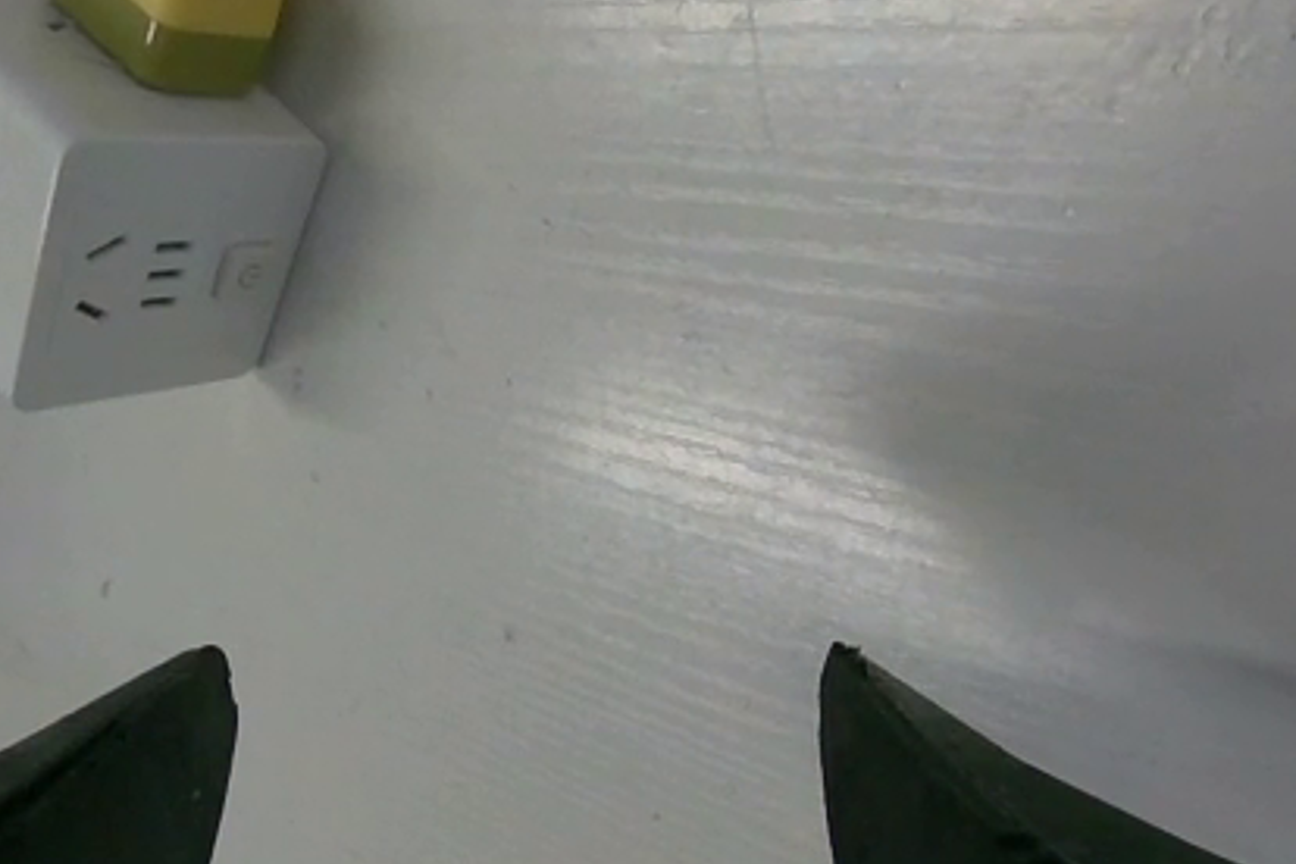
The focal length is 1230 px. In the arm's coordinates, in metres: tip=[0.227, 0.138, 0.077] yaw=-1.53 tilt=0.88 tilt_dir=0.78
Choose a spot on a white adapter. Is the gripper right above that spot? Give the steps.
White adapter: at (95, 233)
Going straight down, the gripper lands at: (800, 552)
Offset right in the image ≈ -0.115 m
Offset up in the image ≈ 0.050 m
Image right, in the arm's axes = (cos(yaw), sin(yaw)) = (cos(-1.53), sin(-1.53)) = (0.041, -0.999)
Image up, in the arm's axes = (-sin(yaw), cos(yaw)) = (0.999, 0.041)
Move = offset right · image right + offset up · image up = -0.115 · (0.041, -0.999) + 0.050 · (0.999, 0.041) = (0.045, 0.117) m
New position = tip + move = (0.227, 0.138) + (0.045, 0.117) = (0.272, 0.255) m
Distance to move = √(0.045² + 0.117²) = 0.125 m
Lined up (within 0.02 m)? 0.125 ≥ 0.02, so no
